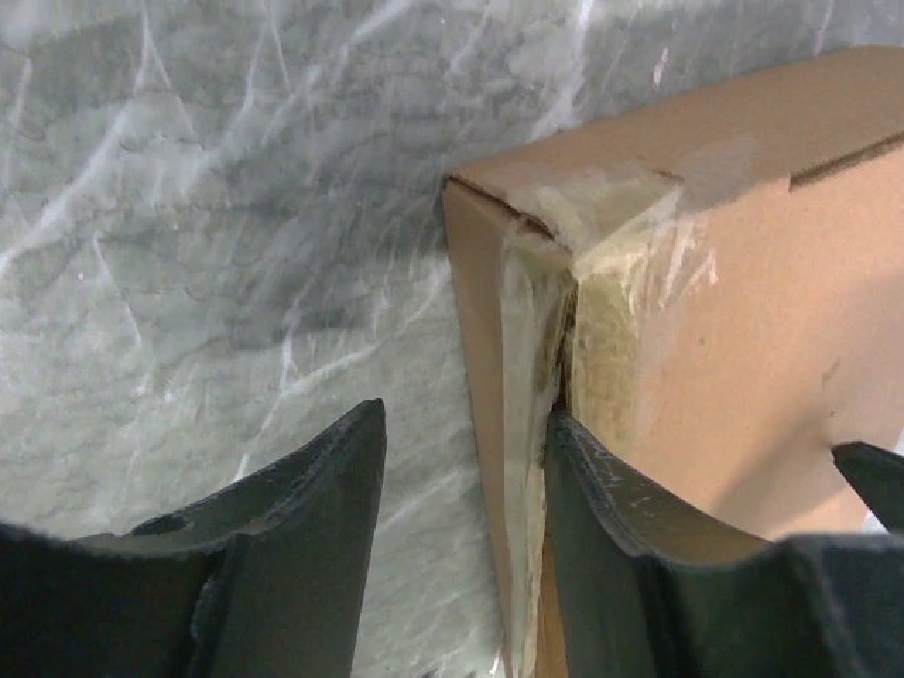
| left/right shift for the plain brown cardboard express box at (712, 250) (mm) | 57 right |
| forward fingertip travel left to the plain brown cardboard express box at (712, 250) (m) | 0.023 |
